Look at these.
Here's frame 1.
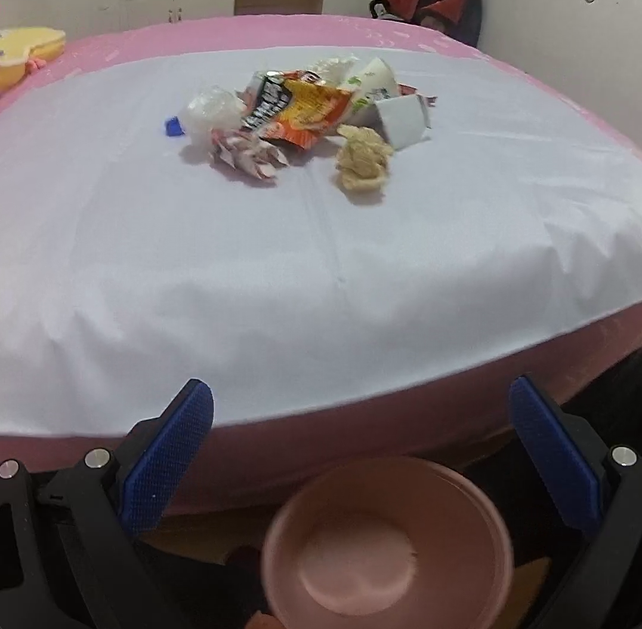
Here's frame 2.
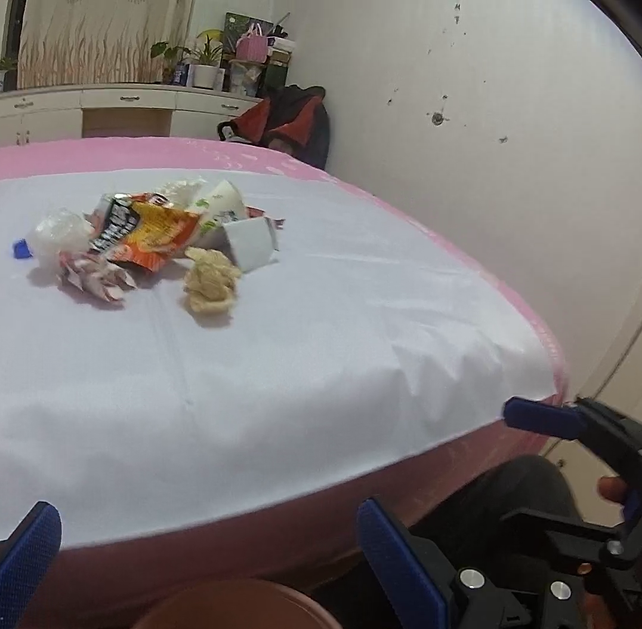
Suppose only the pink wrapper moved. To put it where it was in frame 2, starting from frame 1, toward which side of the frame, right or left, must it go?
Left.

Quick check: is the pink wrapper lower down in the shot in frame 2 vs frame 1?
Yes.

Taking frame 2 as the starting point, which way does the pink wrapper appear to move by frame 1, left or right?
Right.

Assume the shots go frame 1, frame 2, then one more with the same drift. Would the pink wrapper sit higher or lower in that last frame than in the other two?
Lower.

